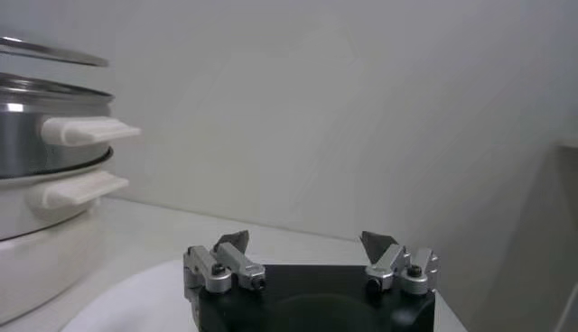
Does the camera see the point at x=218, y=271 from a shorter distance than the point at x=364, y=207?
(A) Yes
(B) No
(A) Yes
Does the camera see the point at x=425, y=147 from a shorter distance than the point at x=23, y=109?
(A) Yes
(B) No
(B) No
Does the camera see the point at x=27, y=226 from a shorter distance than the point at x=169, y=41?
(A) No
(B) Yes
(B) Yes
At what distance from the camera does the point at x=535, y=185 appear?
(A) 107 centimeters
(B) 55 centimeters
(B) 55 centimeters
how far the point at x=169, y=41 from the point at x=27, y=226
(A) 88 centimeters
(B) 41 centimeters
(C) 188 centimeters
(B) 41 centimeters
